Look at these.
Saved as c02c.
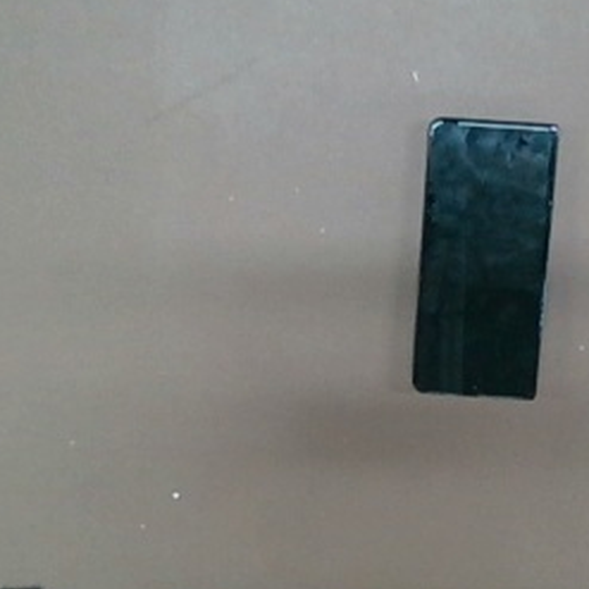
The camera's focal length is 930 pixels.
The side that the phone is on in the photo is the right.
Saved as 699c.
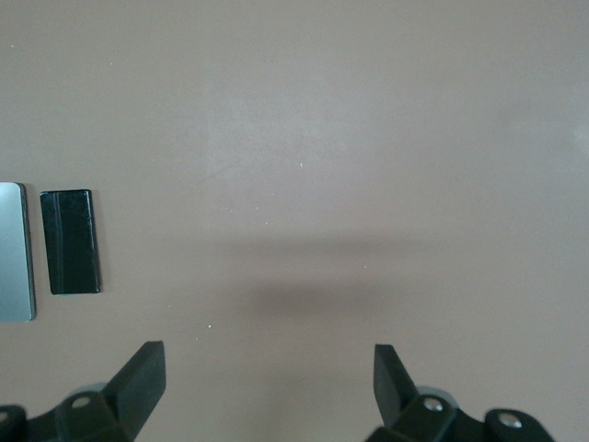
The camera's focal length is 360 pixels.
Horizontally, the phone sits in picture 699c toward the left.
